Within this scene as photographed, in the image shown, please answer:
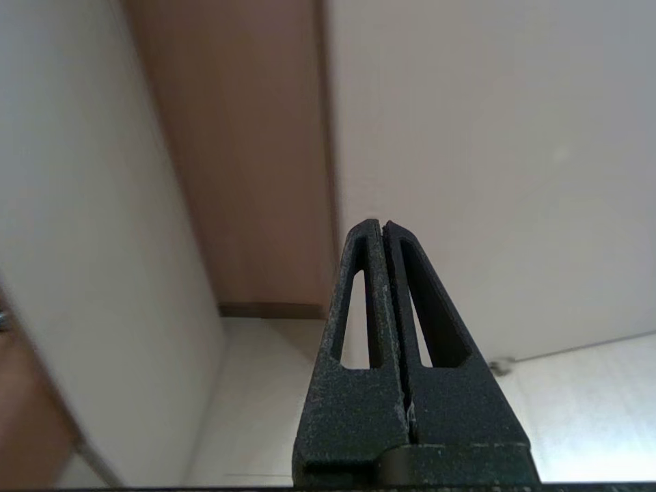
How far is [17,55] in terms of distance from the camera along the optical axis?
0.468 m

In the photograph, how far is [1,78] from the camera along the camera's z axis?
1.477ft

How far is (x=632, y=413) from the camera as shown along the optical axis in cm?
81.0

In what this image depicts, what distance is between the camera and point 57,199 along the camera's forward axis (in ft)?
1.692

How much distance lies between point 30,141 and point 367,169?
1.233 ft

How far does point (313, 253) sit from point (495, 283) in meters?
0.387

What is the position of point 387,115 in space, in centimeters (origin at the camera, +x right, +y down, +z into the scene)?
(6.9, -15.3, 52.3)

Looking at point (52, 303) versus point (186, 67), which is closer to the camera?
point (52, 303)

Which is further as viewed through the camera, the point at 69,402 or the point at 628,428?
the point at 628,428

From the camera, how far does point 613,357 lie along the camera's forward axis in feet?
2.952

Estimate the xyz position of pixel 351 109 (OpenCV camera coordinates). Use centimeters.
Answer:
(2.7, -15.7, 51.5)

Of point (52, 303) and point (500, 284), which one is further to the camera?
point (500, 284)

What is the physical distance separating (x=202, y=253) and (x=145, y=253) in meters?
0.215

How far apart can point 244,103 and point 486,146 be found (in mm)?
405

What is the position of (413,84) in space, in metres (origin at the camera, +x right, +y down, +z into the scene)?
(0.097, -0.185, 0.509)

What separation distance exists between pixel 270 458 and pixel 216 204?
0.479m

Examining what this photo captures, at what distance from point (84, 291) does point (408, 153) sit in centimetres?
43.2

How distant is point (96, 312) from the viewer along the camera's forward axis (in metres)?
0.569

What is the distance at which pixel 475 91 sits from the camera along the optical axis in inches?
20.70

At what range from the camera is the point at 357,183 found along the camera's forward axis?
22.59 inches

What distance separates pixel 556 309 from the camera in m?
0.817
